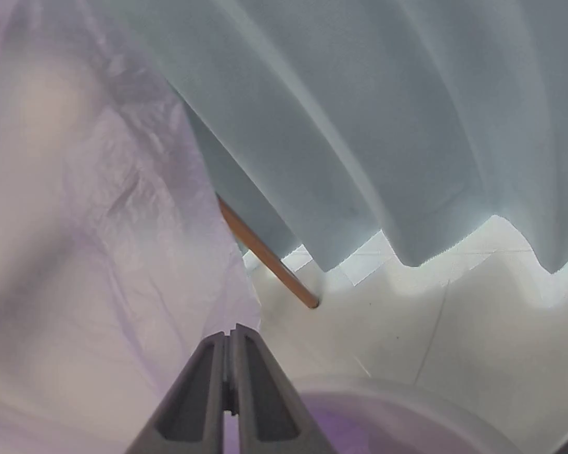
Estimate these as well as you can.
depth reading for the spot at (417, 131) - 0.298 meters
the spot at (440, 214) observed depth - 0.357 meters
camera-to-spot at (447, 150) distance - 0.312 meters
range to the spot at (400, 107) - 0.284 meters
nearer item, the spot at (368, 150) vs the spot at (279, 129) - the spot at (368, 150)
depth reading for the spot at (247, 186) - 0.467 meters
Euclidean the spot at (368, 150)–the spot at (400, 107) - 0.062 meters
